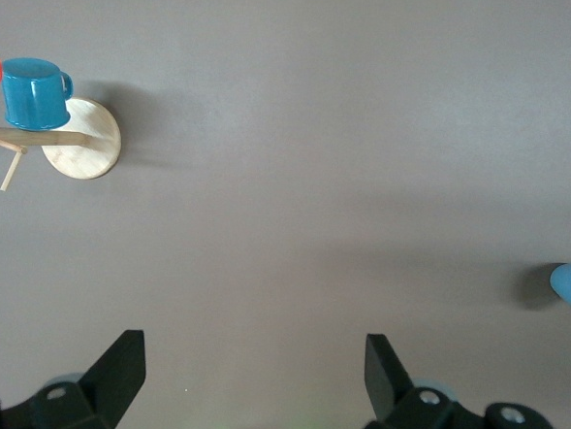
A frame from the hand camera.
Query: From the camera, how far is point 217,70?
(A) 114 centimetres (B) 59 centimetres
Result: B
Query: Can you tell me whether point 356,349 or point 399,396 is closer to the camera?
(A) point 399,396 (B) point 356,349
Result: A
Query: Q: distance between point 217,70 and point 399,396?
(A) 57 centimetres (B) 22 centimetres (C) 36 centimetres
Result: A
